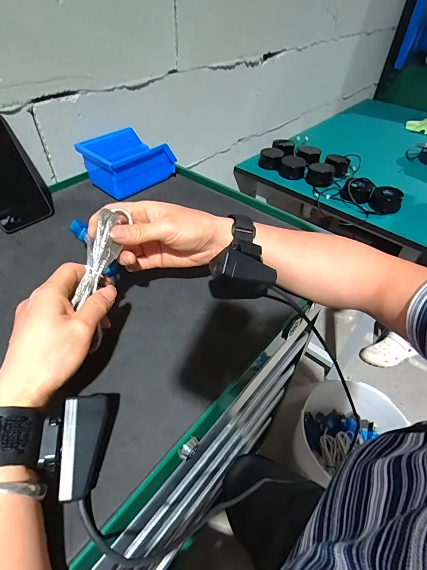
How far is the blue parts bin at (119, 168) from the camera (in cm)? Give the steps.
Edges: (90, 181), (168, 145)
True size ≈ 15.5 cm
Apparent size = √((168 − 90)² + (181 − 145)²) = 86 px
Focal length ≈ 310 px
Distance = focal length × true size / apparent size = 310 × 15.5 / 86 = 55.9 cm
